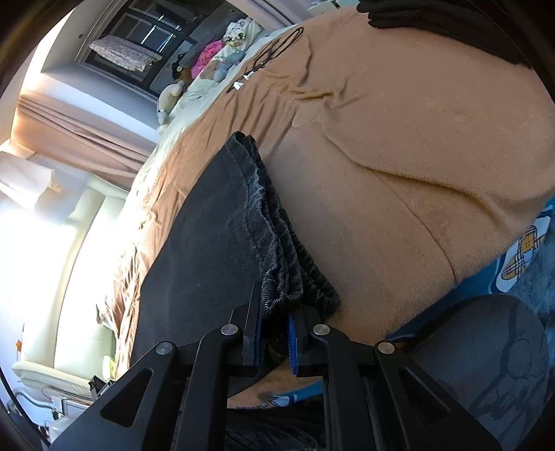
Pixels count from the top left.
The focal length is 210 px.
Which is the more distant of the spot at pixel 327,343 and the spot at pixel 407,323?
the spot at pixel 407,323
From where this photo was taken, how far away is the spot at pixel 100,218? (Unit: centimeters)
118 cm
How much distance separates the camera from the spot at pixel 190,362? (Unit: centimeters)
6 cm
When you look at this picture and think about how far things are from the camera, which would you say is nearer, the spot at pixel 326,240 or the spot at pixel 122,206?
the spot at pixel 326,240
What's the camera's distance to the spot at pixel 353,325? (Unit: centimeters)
13 cm
